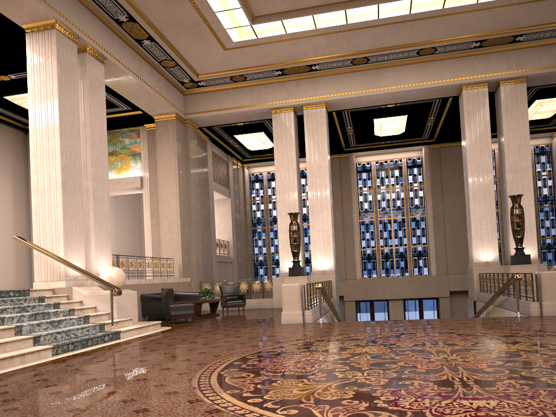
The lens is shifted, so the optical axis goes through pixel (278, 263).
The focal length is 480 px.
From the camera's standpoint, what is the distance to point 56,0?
9567 mm

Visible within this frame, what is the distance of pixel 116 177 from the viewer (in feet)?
54.2

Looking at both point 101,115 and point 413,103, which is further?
point 413,103

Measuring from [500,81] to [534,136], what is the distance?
25.2ft

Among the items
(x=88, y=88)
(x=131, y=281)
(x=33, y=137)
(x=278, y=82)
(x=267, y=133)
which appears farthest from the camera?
(x=267, y=133)

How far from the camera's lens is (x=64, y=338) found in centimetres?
745

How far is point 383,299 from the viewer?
67.9 ft

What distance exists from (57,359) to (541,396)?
571 centimetres

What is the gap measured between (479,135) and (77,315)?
1188 centimetres

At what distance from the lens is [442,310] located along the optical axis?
2024 centimetres

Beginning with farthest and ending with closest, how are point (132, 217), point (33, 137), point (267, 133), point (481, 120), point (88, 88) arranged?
point (132, 217), point (267, 133), point (481, 120), point (88, 88), point (33, 137)

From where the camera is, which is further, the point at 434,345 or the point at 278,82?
the point at 278,82

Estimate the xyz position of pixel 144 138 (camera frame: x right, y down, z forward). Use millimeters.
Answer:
(-4561, -4249, 16302)

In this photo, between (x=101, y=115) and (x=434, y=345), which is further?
(x=101, y=115)

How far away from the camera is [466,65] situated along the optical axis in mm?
13944

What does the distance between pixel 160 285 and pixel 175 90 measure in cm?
633

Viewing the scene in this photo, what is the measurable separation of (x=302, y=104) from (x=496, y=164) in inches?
411

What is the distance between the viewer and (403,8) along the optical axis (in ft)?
38.1

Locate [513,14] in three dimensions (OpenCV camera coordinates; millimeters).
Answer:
(5972, -6318, 12137)

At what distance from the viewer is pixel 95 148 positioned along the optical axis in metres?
10.8

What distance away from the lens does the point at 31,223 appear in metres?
16.3

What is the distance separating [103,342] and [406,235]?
16260 millimetres

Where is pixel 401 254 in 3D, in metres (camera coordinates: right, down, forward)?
(5.56, -0.38, 21.52)
